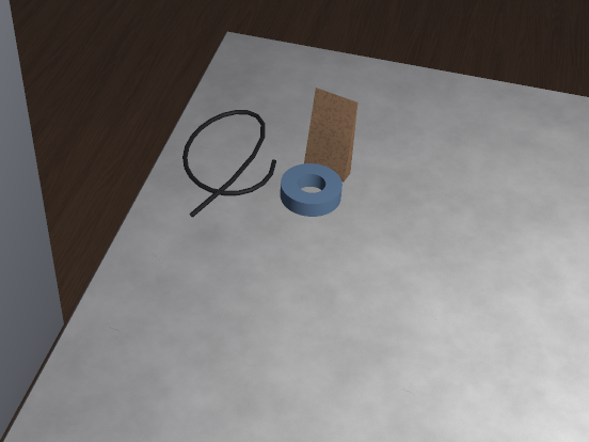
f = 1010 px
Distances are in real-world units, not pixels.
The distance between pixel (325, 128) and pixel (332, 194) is 79 mm.
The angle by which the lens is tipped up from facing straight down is 47 deg.
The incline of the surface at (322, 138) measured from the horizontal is 80 deg.
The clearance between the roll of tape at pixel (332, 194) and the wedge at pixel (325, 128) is 6 mm.
